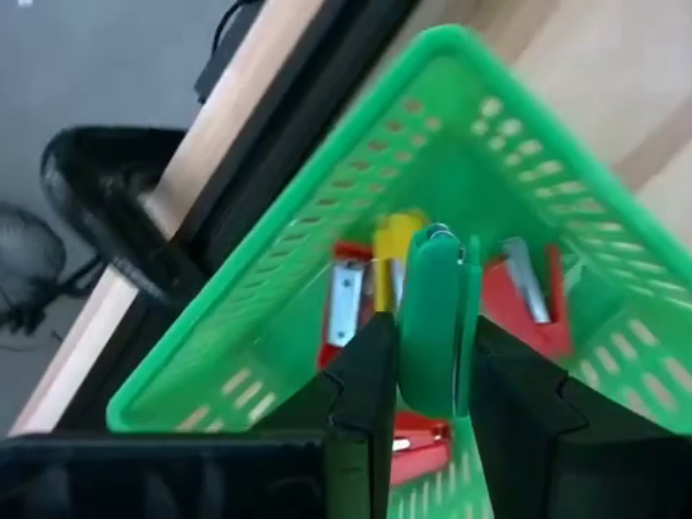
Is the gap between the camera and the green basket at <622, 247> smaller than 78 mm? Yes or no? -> No
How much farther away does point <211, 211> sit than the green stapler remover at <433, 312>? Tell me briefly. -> 77 mm more distance.
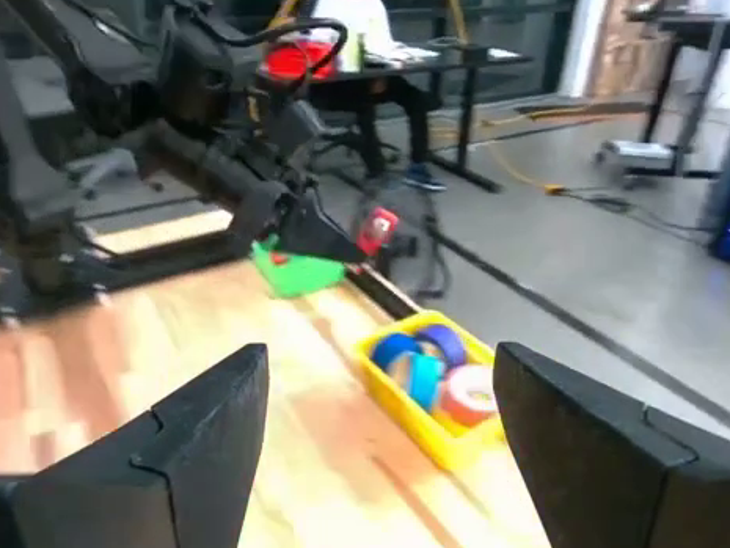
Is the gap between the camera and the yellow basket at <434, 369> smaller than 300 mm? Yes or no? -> No
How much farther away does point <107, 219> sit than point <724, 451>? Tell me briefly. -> 2744 mm more distance.
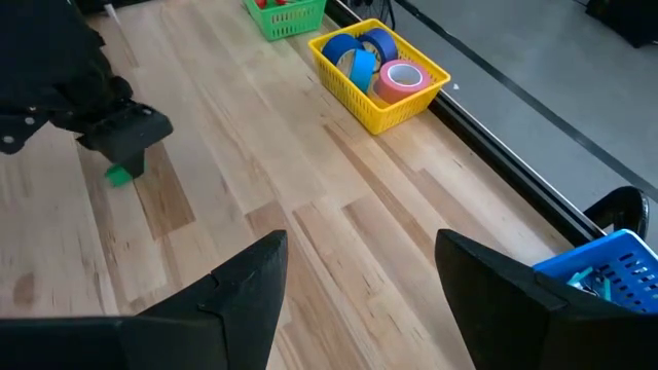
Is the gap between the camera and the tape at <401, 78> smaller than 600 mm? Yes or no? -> Yes
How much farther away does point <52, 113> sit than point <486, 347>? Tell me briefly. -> 186 mm more distance.
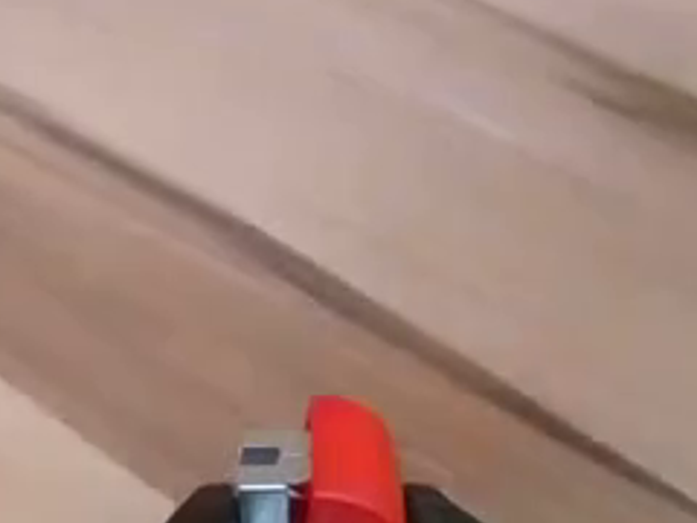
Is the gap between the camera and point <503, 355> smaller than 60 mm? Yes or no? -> No
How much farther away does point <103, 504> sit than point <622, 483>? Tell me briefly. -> 29 mm more distance.
